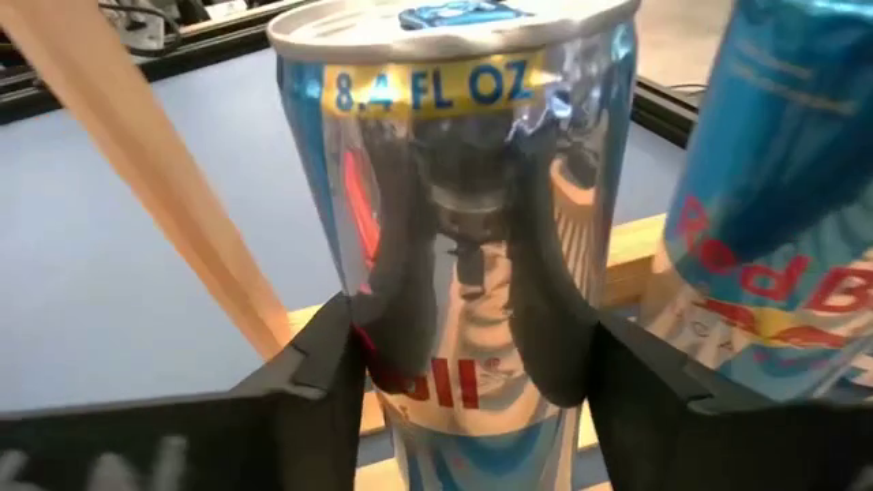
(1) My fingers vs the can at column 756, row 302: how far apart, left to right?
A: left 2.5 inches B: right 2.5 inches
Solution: B
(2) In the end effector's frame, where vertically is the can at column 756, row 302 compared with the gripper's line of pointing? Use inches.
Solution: Up 0.3 inches
